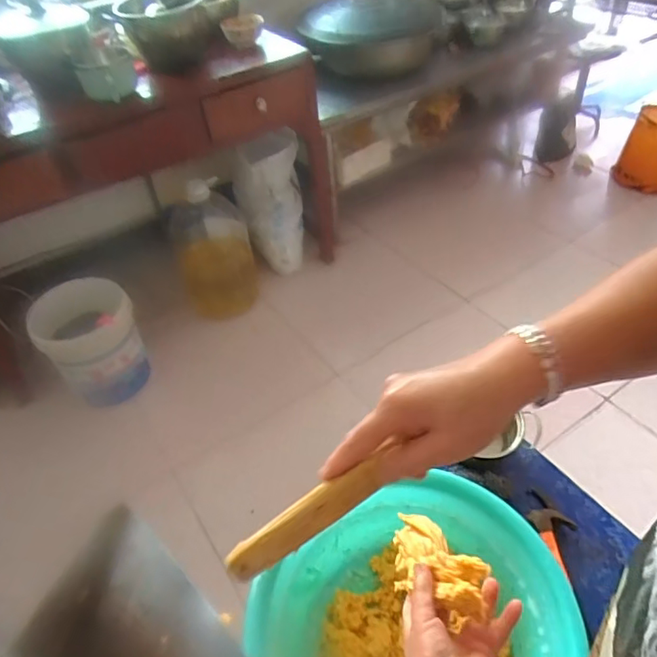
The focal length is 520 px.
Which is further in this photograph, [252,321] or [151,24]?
[252,321]

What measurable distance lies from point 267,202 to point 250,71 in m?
0.468

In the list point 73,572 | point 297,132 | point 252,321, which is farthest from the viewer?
point 252,321

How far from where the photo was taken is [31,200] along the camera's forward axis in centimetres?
141.8

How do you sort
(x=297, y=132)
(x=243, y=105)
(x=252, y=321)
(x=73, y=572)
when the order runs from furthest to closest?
(x=252, y=321) → (x=297, y=132) → (x=243, y=105) → (x=73, y=572)

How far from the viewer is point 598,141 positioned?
242.9cm

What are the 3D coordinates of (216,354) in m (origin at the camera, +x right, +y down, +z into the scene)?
(-0.400, 0.093, 1.878)

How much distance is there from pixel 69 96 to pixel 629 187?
6.725ft

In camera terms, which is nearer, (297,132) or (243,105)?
(243,105)

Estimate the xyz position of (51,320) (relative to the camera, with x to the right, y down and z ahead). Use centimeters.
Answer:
(-77.6, -2.1, 147.0)

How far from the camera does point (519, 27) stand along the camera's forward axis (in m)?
2.317

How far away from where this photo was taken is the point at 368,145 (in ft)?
6.928

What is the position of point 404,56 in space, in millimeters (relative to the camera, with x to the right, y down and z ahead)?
(288, -1037, 1998)

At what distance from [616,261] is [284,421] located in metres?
1.401

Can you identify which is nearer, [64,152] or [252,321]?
[64,152]

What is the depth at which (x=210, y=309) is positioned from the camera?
1.939m

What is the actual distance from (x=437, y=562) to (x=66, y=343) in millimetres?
1346

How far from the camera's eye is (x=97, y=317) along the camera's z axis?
5.134 feet

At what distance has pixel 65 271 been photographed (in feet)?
6.513

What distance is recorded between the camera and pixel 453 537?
2.696 feet

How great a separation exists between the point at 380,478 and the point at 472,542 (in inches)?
20.73

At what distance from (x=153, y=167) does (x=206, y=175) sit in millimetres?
196

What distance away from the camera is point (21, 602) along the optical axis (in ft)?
3.894
